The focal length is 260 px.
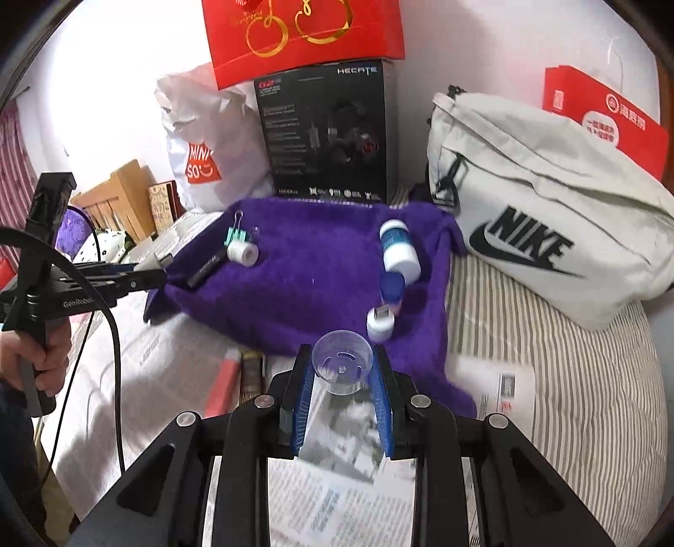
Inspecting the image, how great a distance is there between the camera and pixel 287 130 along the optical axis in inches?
13.95

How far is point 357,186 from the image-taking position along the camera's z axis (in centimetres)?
39.1

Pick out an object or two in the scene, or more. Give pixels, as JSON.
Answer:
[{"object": "clear cup", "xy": [342, 359]}]

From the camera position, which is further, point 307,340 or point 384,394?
point 307,340

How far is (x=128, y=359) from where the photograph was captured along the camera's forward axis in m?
0.23

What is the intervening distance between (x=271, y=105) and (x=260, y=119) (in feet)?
0.11

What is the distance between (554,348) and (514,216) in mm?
141

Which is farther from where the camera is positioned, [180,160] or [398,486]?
[180,160]

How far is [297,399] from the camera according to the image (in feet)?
0.26

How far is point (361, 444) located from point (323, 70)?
1.411ft

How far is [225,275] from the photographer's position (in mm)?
310

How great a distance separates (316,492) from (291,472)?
0.02 metres

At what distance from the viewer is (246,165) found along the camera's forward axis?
39.7cm

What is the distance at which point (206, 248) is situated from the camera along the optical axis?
1.116 feet

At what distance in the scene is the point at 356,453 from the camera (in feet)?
0.53

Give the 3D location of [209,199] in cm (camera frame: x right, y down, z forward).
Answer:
(-25.1, -16.5, 42.5)

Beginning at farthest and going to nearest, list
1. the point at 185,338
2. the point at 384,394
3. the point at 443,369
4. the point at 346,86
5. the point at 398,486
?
1. the point at 346,86
2. the point at 185,338
3. the point at 443,369
4. the point at 398,486
5. the point at 384,394

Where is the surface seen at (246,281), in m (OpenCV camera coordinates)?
(-0.116, -0.006, 0.298)
